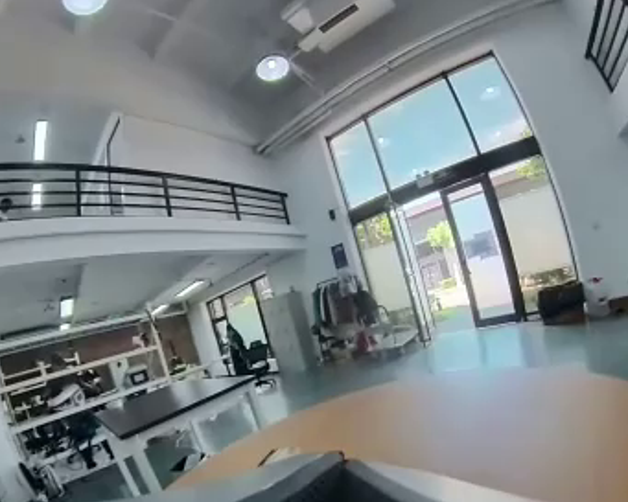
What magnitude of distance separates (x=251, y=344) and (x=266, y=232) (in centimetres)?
222.3

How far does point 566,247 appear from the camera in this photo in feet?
9.009

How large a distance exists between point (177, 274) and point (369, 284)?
3262 millimetres

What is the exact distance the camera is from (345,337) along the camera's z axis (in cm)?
414.7

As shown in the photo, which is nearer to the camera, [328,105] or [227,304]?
[328,105]

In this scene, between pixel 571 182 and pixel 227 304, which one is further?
pixel 227 304

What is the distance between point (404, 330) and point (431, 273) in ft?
3.213

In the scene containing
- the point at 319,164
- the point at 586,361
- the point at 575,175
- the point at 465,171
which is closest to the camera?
the point at 586,361

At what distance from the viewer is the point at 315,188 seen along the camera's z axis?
16.241 feet

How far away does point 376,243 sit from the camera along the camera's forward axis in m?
4.435

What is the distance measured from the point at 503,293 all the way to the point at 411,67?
11.650 ft

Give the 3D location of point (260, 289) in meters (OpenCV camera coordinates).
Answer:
(-1.130, 0.788, 5.814)

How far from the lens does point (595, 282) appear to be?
2.269 metres

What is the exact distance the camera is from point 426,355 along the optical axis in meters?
2.968

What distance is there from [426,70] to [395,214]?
86.98 inches

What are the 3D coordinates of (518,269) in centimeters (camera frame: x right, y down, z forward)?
(267.6, 12.4, 312.2)

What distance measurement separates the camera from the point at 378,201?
14.383ft

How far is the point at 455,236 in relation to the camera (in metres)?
3.690

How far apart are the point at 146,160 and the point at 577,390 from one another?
452.7cm

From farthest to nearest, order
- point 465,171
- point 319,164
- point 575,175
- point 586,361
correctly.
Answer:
point 319,164 → point 465,171 → point 575,175 → point 586,361

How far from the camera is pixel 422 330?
11.499 feet

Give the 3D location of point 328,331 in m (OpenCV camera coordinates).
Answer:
(0.226, 1.302, 4.358)

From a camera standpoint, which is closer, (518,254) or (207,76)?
(518,254)
